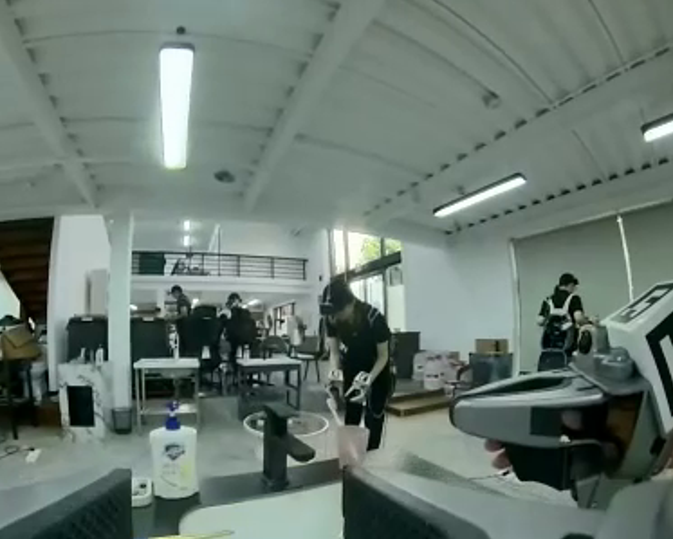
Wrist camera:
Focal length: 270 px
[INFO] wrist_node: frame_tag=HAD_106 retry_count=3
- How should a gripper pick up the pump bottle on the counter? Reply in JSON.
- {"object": "pump bottle", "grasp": "sides of the body", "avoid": "pressing the pump head", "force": "gentle", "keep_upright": true}
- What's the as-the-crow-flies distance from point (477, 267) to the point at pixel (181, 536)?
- About 5.70 metres
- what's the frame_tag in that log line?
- HAD_106
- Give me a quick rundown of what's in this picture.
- A wide-angle view of a bright workshop with a sink counter in front, a person in black clothes and a cap standing behind it, and other people and tables further back.
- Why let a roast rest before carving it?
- Resting lets the juices settle back into the meat so less runs out when you cut it.
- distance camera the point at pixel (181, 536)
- About 0.26 metres
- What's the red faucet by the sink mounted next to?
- The faucet is black, not red; it's by the soap bottle.
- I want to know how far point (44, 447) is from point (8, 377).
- About 0.98 metres
